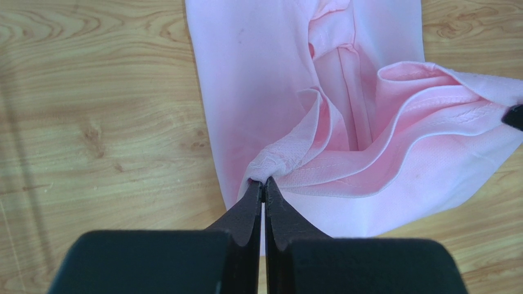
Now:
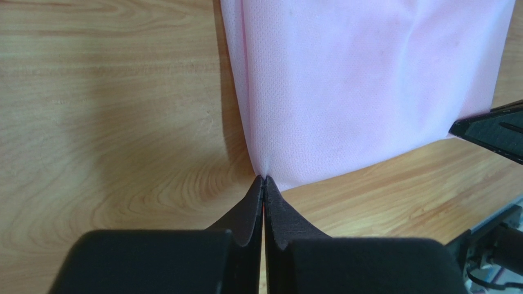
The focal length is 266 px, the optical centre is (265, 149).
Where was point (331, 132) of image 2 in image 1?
hidden
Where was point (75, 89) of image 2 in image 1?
[145, 201]
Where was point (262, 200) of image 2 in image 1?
on the gripper
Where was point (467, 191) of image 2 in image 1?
[495, 266]
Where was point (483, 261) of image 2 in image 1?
out of view
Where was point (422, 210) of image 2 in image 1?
hidden
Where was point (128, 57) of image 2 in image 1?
[167, 185]
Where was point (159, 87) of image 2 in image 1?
[182, 197]
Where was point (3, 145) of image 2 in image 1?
[119, 226]
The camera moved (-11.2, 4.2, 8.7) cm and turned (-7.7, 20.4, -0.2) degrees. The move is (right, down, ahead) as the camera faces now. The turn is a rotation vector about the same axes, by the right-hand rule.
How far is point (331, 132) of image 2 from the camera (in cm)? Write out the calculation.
Same point in image 1: hidden, so can't triangulate
Depth ≈ 17.4 cm
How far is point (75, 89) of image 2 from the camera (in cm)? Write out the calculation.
Same point in image 1: (145, 201)
Lens distortion: small
Without the rotation = (145, 201) rotated by (7.7, -20.4, 0.2) degrees = (6, 173)
Shift in y = 173 − 89 = 84 px
Pixels from centre = 173 − 149 = 24 px
Depth = (focal length × move down − pixels from centre × move ahead) ÷ shift = (266 × 4.2 − 24 × 8.7) ÷ 84 = (1117.2 − 208.8) ÷ 84 = 908.4 ÷ 84 = 10.8 cm
